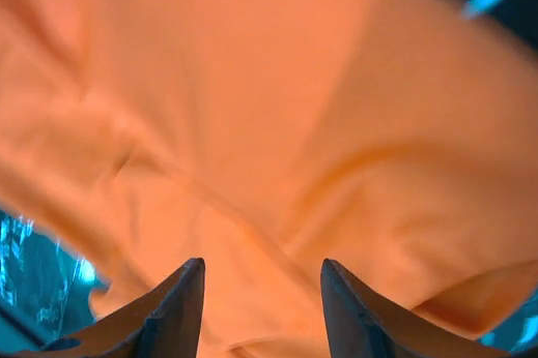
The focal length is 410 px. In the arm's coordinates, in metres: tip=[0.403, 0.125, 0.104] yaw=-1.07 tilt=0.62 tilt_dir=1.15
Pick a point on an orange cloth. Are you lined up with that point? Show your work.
Orange cloth: pixel (263, 119)
Spot straight below the gripper: (323, 197)
Offset right in the image ~ -0.035 m
Offset up in the image ~ 0.040 m
Image right, in the arm's axes = (cos(yaw), sin(yaw)) = (cos(-1.07), sin(-1.07)) = (0.480, -0.877)
Image up, in the arm's axes = (-sin(yaw), cos(yaw)) = (0.877, 0.480)
Move = offset right * image right + offset up * image up = -0.035 * (0.480, -0.877) + 0.040 * (0.877, 0.480) = (0.018, 0.050) m
New position = tip + move = (0.403, 0.125) + (0.018, 0.050) = (0.421, 0.175) m
Distance to move = sqrt(0.018**2 + 0.050**2) = 0.053 m
Lined up (within 0.02 m)? 0.053 >= 0.02, so no
